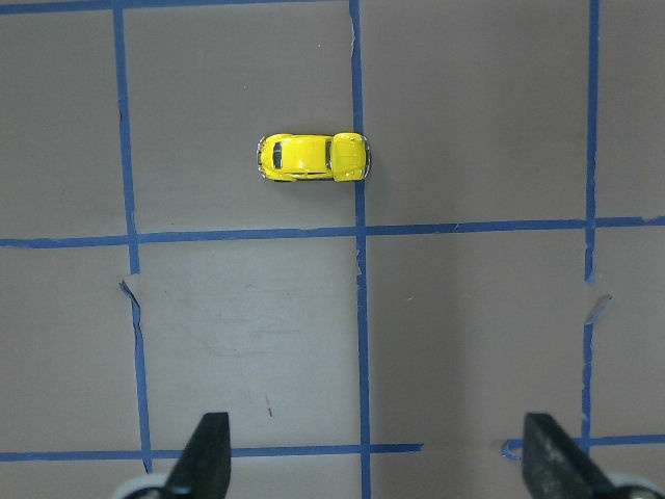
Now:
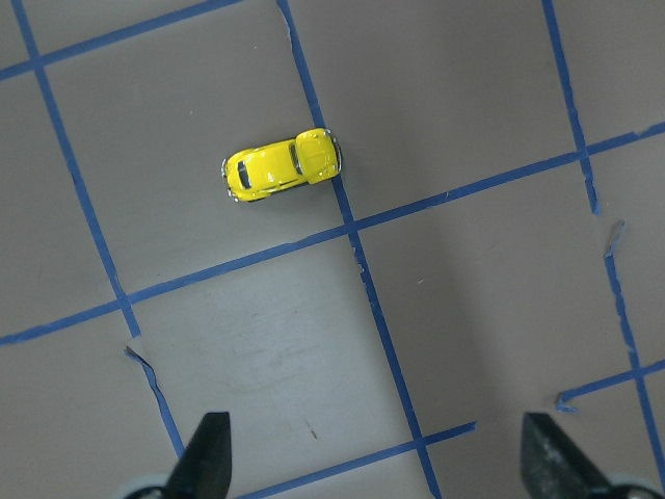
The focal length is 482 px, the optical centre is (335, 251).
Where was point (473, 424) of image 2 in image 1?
[420, 446]
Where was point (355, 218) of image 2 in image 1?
[367, 224]
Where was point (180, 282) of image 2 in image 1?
[189, 236]
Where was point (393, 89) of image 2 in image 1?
[433, 117]
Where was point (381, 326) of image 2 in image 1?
[362, 330]
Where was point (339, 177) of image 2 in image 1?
[362, 182]
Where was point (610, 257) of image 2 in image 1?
[590, 325]
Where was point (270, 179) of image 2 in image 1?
[300, 165]
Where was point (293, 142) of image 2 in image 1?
[330, 139]
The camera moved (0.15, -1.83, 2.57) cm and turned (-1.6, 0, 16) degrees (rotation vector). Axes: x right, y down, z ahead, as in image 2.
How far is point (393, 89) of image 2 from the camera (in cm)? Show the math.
Same point in image 1: (433, 117)
Lens distortion: small
With the camera's turn undone = (433, 117) rotated by (1.6, 0, -16) degrees = (391, 80)
Parallax in y = 80 - 89 = -9 px, too small to triangulate
Depth by eye ~ 46.8 cm
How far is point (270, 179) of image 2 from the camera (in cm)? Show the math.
Same point in image 1: (300, 165)
Lens distortion: small
With the camera's turn undone = (300, 165) rotated by (1.6, 0, -16) degrees = (275, 164)
Parallax in y = 164 - 179 = -15 px
Pixels from centre = 164 - 251 = -87 px
Depth = (focal length * move down - pixels from centre * move ahead) / parallax = (482 * (-1.83) - (-87) * 2.57) / (-15) = (-882.06 - (-223.59)) / (-15) = -658.47 / (-15) = 43.9 cm
